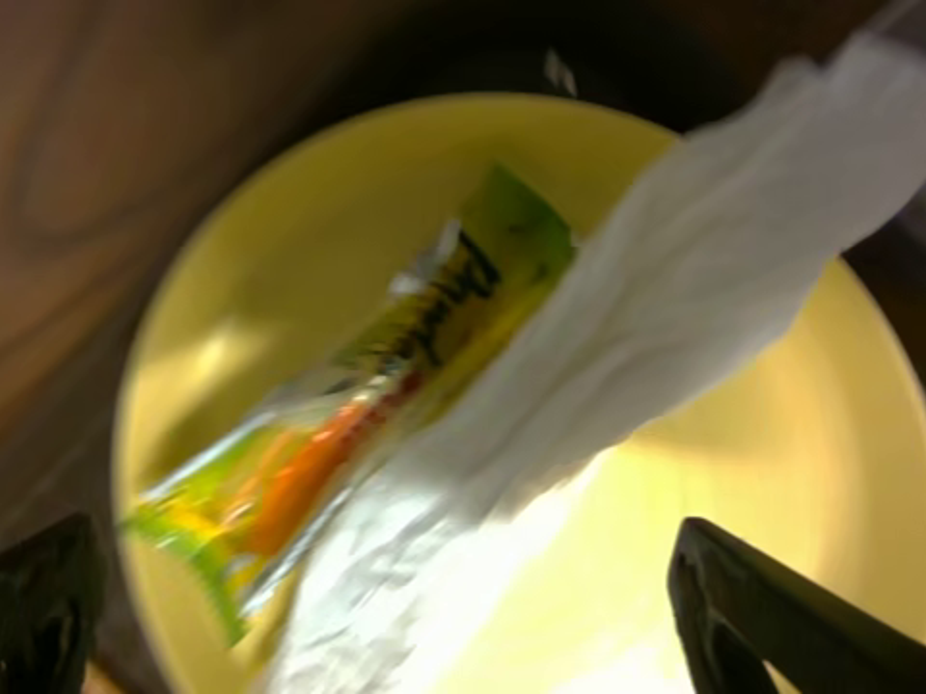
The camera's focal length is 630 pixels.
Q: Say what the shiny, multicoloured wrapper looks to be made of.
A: It looks to be made of thin, glossy plastic film.
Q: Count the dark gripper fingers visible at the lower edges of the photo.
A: Two fingers
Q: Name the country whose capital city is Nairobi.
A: Nairobi is the capital of Kenya.
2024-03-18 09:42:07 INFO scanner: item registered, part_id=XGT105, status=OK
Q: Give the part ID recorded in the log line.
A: XGT105
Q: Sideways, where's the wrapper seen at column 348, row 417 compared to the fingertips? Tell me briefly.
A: About 8 mm to the left, I think.
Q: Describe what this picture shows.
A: A crumpled white tissue-like strip and a shiny green, yellow and orange wrapper lie on a round yellow dish, with dark gripper fingers at the lower edges.
